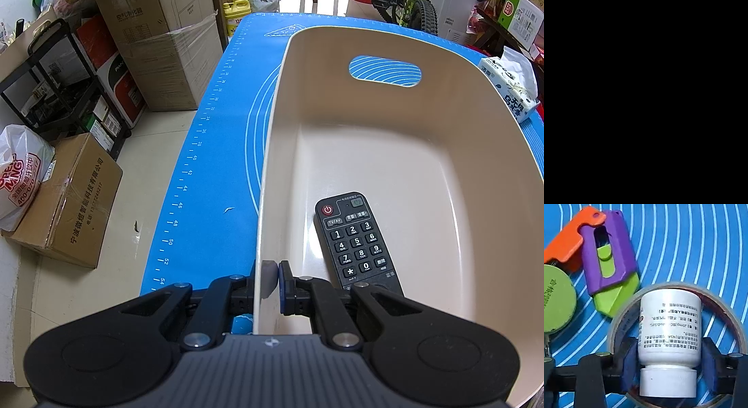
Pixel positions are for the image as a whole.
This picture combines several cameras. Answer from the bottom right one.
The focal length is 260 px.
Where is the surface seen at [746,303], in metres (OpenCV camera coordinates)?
(0.069, -0.001, 0.175)

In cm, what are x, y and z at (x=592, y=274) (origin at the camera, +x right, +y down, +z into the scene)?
(-3.8, -2.2, 18.8)

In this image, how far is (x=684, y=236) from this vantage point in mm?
203

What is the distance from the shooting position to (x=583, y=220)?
203mm

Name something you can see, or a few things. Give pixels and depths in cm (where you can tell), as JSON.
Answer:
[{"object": "tape ring", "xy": [729, 318]}, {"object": "white pill bottle", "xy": [671, 328], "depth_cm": 12.9}, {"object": "purple-and-orange cutter", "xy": [605, 254], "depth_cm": 19.1}]

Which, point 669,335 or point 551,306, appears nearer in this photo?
point 669,335

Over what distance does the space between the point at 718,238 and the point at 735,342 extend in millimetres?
82

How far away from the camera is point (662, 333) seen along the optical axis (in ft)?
0.42

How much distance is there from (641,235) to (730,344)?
0.11m

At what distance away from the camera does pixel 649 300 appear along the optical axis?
5.45 inches

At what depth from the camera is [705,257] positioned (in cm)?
19.3

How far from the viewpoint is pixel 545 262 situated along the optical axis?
0.20m

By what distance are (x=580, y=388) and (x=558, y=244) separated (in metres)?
0.15

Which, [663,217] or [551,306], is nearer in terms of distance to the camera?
[551,306]

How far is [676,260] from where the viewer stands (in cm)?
19.7

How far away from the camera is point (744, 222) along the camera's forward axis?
0.642 ft

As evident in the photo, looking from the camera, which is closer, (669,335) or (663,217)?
(669,335)

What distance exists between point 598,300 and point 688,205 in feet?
0.36
